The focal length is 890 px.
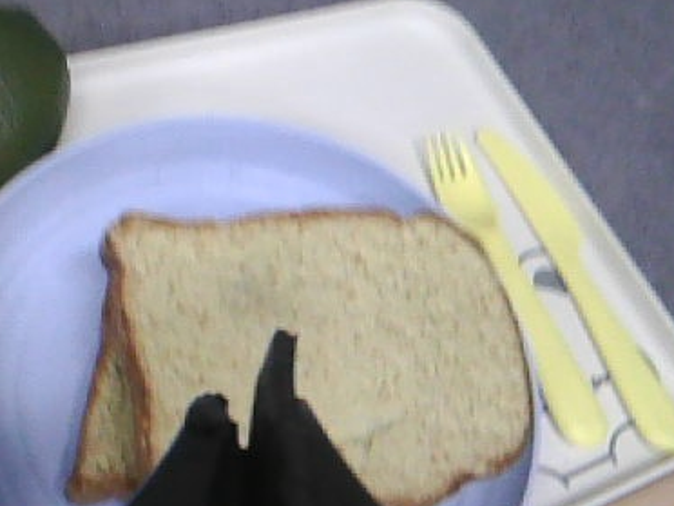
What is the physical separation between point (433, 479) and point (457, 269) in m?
0.077

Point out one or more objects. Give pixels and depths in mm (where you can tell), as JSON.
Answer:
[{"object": "yellow fork", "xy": [517, 291]}, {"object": "sandwich", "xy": [317, 350], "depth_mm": 293}, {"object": "plate", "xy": [15, 356], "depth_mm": 325}]

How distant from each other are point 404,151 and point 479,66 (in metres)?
0.069

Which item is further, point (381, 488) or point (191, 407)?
point (381, 488)

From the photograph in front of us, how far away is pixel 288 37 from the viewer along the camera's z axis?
435mm

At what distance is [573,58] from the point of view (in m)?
0.496

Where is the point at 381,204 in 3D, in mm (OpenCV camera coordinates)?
(19, -21, 379)

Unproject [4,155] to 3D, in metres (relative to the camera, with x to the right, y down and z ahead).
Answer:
(-0.120, -0.035, 0.312)

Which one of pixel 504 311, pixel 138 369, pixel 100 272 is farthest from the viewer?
pixel 100 272

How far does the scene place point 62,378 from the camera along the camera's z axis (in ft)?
1.071

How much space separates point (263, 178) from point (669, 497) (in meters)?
0.209

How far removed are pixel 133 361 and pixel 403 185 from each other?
0.491 feet

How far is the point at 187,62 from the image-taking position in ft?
1.350

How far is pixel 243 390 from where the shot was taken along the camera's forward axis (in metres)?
0.280

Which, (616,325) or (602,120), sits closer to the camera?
(616,325)

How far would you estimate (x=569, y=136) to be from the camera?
18.42 inches

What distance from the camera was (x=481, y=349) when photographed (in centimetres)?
31.7

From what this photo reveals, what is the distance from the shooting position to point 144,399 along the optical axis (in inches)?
10.66
